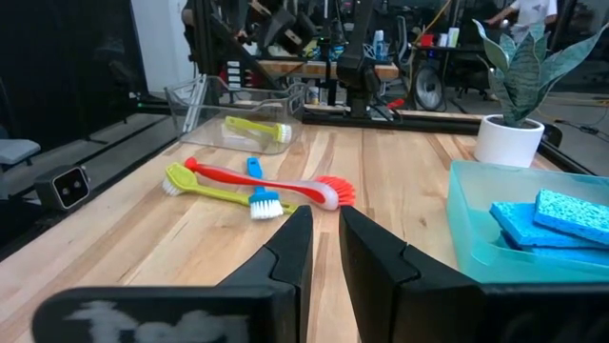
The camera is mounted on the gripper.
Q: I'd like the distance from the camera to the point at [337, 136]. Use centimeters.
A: 67.6cm.
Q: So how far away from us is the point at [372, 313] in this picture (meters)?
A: 0.073m.
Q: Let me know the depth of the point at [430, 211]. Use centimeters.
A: 42.1cm.
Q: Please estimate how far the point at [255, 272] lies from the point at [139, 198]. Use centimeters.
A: 42.9cm.
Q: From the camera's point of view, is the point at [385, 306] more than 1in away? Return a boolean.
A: True
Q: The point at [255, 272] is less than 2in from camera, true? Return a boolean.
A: False
